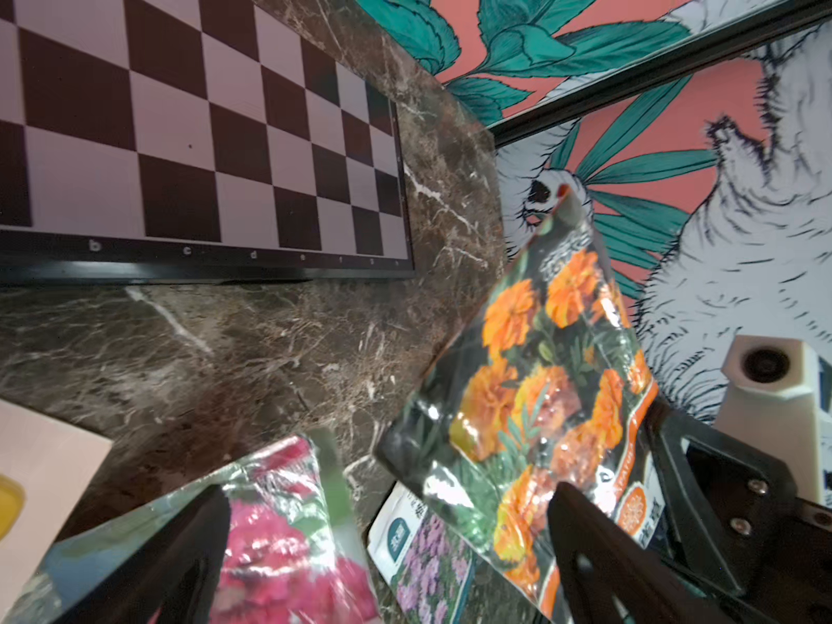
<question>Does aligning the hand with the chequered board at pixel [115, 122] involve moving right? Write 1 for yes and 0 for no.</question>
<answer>0</answer>
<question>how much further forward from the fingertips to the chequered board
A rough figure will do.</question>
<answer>9 centimeters ahead.</answer>
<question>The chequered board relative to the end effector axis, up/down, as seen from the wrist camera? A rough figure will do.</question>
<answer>Looks like 9 centimeters up.</answer>
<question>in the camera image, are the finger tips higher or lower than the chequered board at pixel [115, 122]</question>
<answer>The finger tips are lower in the camera image.</answer>
